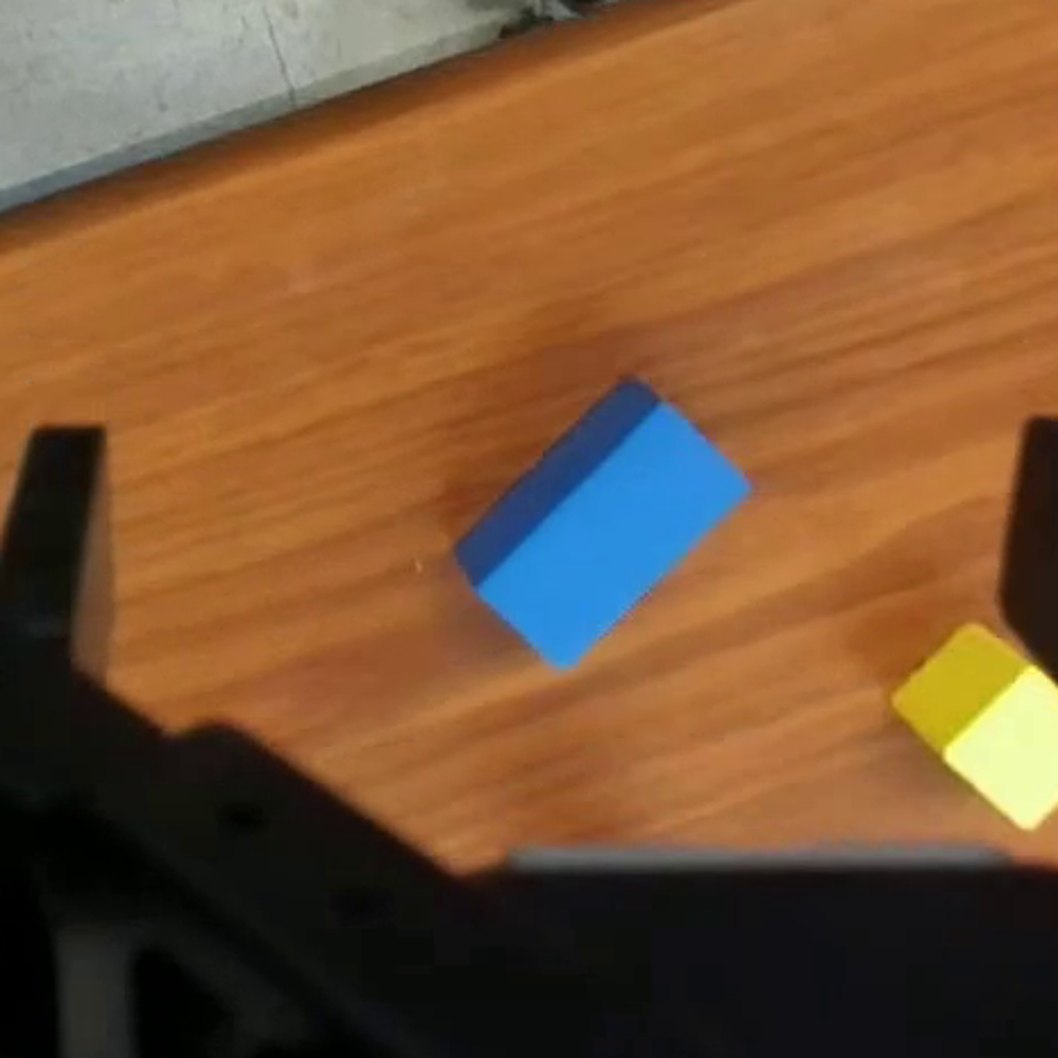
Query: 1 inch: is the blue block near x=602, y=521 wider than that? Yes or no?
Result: yes
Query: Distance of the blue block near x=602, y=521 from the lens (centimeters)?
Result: about 36.4 centimeters
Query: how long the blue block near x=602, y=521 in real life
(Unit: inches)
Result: about 2.4 inches
